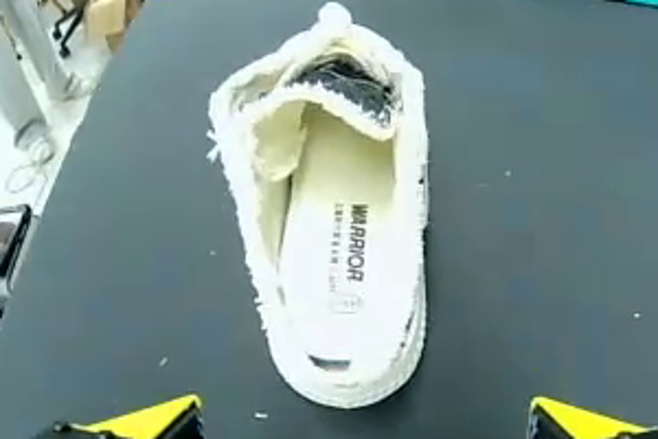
(1) What's the minimum gripper opening that fits around the shoe at (332, 97)?
(a) 84 mm
(b) 27 mm
(c) 16 mm
(d) 48 mm
Solution: (a) 84 mm
(2) Pick the nearer of the pale insole and the shoe at (332, 97).
(a) the shoe
(b) the pale insole
Solution: (a) the shoe
